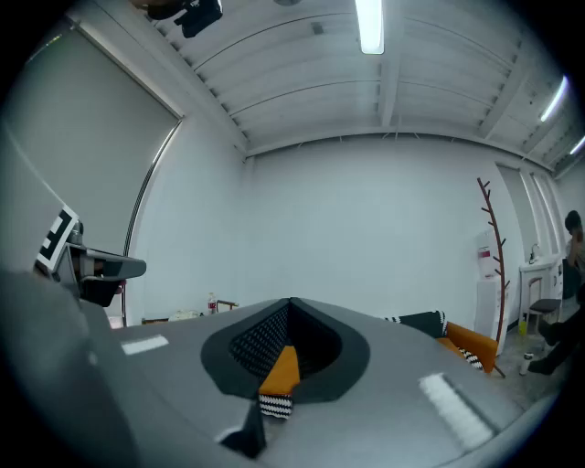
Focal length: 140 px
Query: what is distance of pixel (300, 241) to the camera
A rough figure will do.
Result: Looks like 1.4 m.
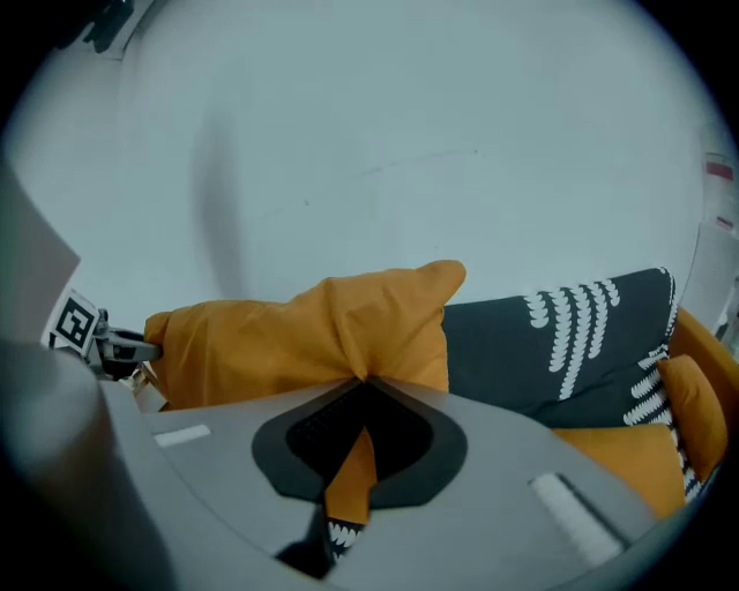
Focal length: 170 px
Query: what is distance of pixel (520, 242) to the camera
A rough figure will do.
Result: Looks like 0.3 m.
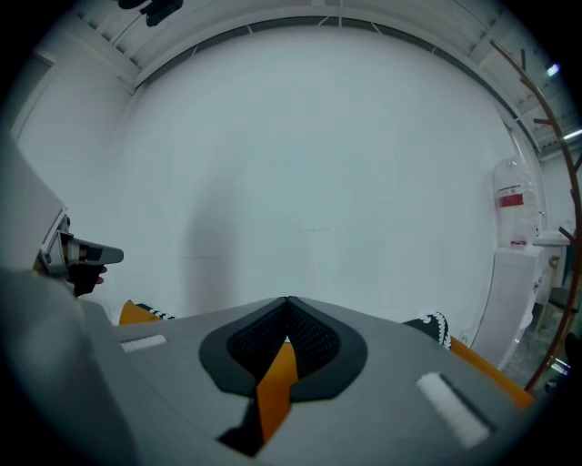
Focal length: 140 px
Query: what is distance of pixel (387, 272) to the camera
A rough figure will do.
Result: Looks like 0.4 m.
